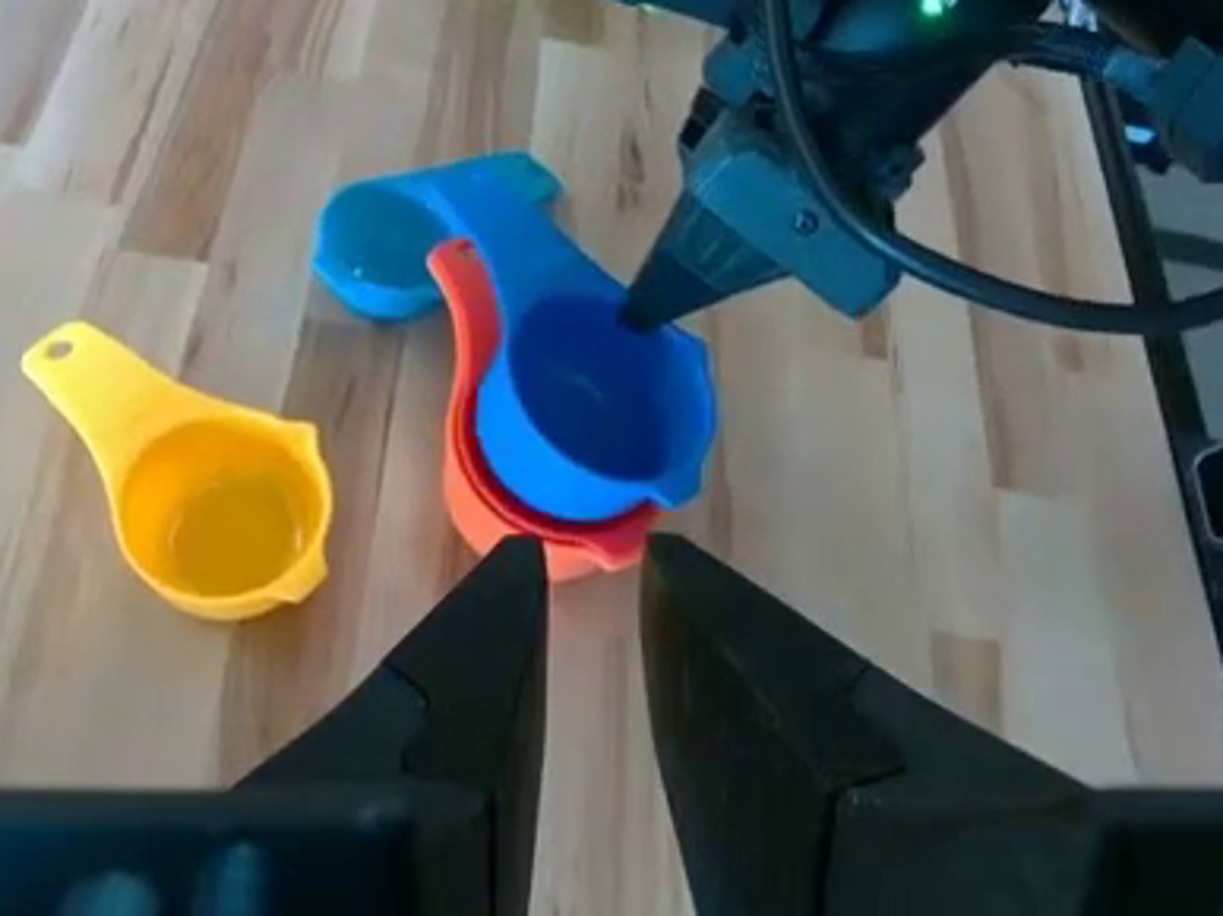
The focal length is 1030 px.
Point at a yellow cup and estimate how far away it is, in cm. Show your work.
Pixel: (219, 488)
Endpoints: (129, 564), (205, 397)
Size in the image = √((205 - 129)² + (564 - 397)²) = 183 px
Actual size ≈ 6.3 cm
Distance = focal length · actual size / size in the image = 1030 · 6.3 / 183 = 35.5 cm
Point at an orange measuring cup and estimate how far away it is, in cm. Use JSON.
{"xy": [589, 551], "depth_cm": 34.9}
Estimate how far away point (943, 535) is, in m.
0.439
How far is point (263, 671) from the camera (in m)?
0.366
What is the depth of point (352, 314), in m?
0.440
